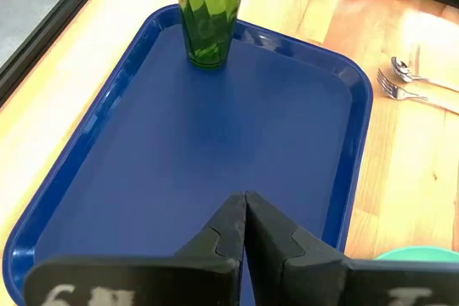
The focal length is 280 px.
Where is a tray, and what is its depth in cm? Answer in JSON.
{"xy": [190, 132], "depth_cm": 37.7}
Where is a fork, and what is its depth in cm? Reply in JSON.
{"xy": [396, 93], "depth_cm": 42.5}
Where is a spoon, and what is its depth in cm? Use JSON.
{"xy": [402, 70], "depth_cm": 43.5}
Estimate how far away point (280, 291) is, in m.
0.064
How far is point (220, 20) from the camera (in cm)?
34.0
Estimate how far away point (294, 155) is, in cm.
37.6
